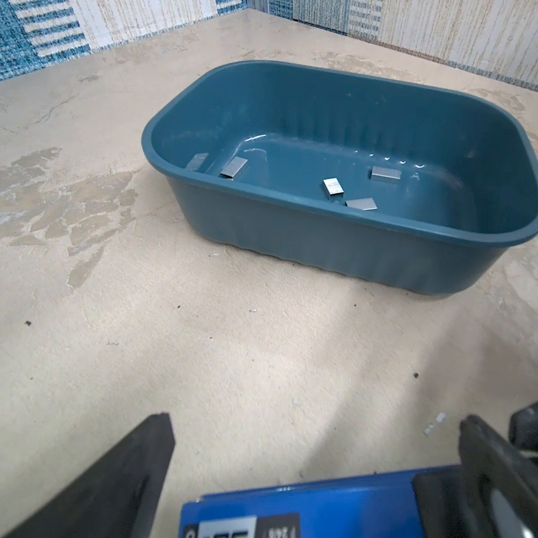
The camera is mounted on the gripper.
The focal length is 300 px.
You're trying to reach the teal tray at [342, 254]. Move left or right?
For the teal tray at [342, 254], it's right.

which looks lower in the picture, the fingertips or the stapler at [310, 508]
In the picture, the stapler at [310, 508] appears lower than the fingertips.

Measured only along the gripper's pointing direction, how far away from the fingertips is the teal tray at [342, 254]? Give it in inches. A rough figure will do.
About 4 in.

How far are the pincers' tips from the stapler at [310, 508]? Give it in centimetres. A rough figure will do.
That's about 3 cm.

